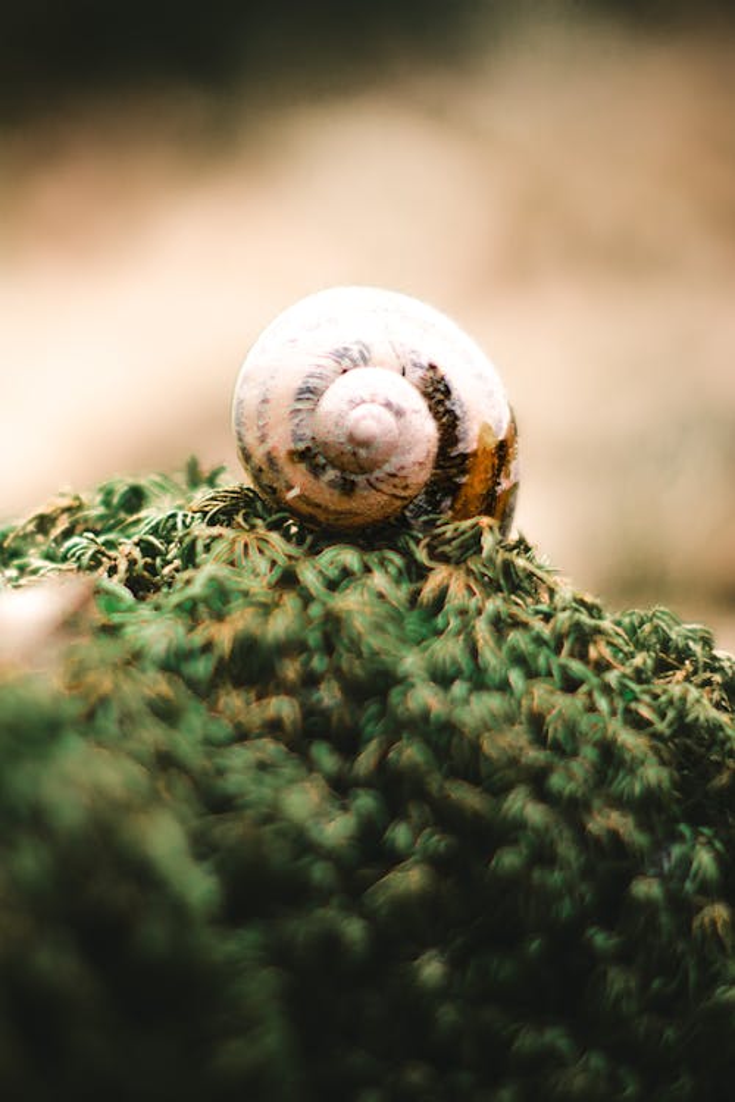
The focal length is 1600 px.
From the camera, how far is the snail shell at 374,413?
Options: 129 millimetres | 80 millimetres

129 millimetres

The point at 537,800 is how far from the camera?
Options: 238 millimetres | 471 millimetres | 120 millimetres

120 millimetres

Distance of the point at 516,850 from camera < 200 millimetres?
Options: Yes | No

Yes

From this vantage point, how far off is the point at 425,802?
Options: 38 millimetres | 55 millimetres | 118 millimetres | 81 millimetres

118 millimetres

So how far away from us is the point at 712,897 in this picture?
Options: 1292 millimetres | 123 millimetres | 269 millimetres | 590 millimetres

123 millimetres

